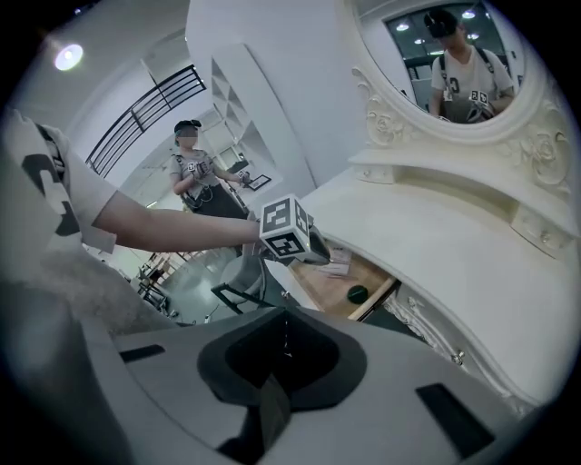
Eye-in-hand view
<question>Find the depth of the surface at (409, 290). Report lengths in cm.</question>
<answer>22.5 cm from the camera.</answer>
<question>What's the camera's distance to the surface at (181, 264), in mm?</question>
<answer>3046 mm from the camera.</answer>
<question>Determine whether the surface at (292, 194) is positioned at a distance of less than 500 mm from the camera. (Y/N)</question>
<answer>Y</answer>
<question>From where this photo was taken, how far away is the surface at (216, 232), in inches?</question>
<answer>Looks like 9.8 in.</answer>
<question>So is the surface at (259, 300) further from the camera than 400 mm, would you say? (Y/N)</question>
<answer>Y</answer>
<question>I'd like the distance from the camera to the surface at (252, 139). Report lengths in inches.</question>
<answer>The depth is 49.0 in.</answer>
